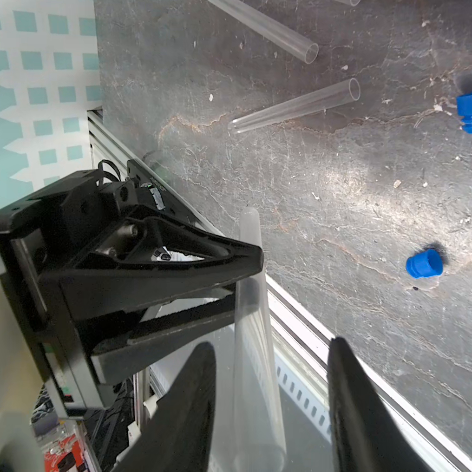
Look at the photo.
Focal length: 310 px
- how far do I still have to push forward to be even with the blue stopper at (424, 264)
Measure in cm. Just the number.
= 10.6
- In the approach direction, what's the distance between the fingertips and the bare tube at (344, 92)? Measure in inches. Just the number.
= 6.8
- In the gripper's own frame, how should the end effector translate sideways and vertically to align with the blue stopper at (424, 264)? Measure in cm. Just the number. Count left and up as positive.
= -10.5, -4.8
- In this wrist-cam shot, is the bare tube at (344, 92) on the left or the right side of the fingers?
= right
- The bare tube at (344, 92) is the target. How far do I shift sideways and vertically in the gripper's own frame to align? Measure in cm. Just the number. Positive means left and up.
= -5.5, 4.5
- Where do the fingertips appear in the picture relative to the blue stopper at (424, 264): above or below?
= below
